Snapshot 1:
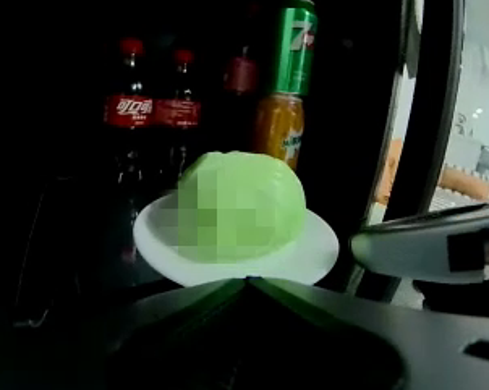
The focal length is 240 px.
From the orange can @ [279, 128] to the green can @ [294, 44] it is 9.6 centimeters.
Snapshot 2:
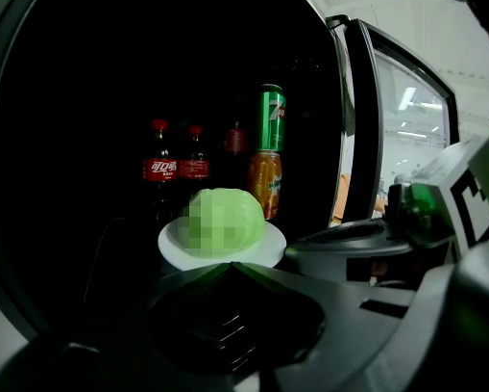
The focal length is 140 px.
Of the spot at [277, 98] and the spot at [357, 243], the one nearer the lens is the spot at [357, 243].
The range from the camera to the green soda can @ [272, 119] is 21.6 centimeters.
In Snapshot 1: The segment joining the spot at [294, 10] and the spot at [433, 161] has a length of 22.4 centimeters.
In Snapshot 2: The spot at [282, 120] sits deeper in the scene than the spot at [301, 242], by 7.9 centimeters.
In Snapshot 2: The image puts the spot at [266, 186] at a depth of 24.2 centimeters.
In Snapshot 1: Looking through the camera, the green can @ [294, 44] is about 23.1 centimeters away.
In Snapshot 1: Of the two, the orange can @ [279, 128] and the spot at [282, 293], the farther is the orange can @ [279, 128].
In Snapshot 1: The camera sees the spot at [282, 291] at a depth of 9.3 centimeters.
